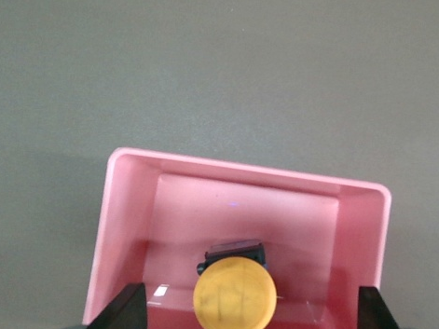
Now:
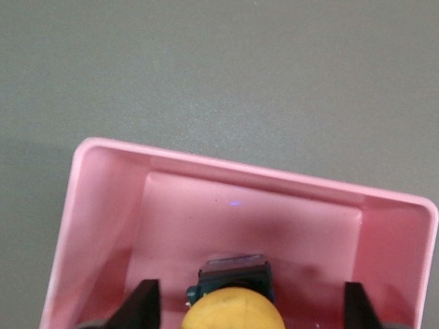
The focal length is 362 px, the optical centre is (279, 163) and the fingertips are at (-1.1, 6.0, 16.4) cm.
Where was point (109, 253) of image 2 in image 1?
[132, 243]
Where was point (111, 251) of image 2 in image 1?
[133, 241]
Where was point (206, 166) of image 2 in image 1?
[208, 166]
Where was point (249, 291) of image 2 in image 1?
[246, 259]
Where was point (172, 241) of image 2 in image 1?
[182, 231]
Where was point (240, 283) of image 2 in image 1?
[239, 255]
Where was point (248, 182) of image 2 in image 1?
[243, 179]
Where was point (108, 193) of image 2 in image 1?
[132, 193]
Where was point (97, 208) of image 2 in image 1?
[124, 204]
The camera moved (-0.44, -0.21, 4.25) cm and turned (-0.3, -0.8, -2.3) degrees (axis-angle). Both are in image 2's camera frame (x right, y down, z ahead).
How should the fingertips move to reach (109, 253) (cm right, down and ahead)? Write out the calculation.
Same point in image 1: (132, 243)
Lens distortion: small
Corrected for the turn = (132, 243) rotated by (0.3, 0.8, 2.3) degrees = (135, 235)
Shift in x = 135 - 109 = 26 px
Pixels from centre = 135 - 279 = -144 px
Depth = (focal length * move right - pixels from centre * move ahead) / shift = (362 * (-0.44) - (-144) * 4.25) / 26 = (-159.28 - (-612)) / 26 = 452.72 / 26 = 17.4 cm
Right of the camera = (x - centre x) * depth / focal length = (109 - 279) * 17.4 / 362 = -8.2 cm
Down from the camera = (y - centre y) * depth / focal length = (253 - 163) * 17.4 / 362 = 4.3 cm
From the fingertips = (right, down, depth) - fingertips = (-8.2, 4.3, 17.4) - (-1.1, 6.0, 16.4) = (-7.1, -1.7, 1.0) cm
Is that point where the fingertips would close? no
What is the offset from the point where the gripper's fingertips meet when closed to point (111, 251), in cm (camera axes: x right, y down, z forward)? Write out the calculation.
Same point in image 1: (133, 241)
Lens distortion: small
Corrected for the turn = (133, 241) rotated by (0.3, 0.8, 2.3) degrees = (136, 233)
Shift in x = 136 - 111 = 25 px
Pixels from centre = 136 - 279 = -143 px
Depth = (focal length * move right - pixels from centre * move ahead) / shift = (362 * (-0.44) - (-143) * 4.25) / 25 = (-159.28 - (-607.75)) / 25 = 448.47 / 25 = 17.9 cm
Right of the camera = (x - centre x) * depth / focal length = (111 - 279) * 17.9 / 362 = -8.3 cm
Down from the camera = (y - centre y) * depth / focal length = (251 - 163) * 17.9 / 362 = 4.4 cm
From the fingertips = (right, down, depth) - fingertips = (-8.3, 4.4, 17.9) - (-1.1, 6.0, 16.4) = (-7.2, -1.6, 1.5) cm
Is that point where the fingertips would close? no
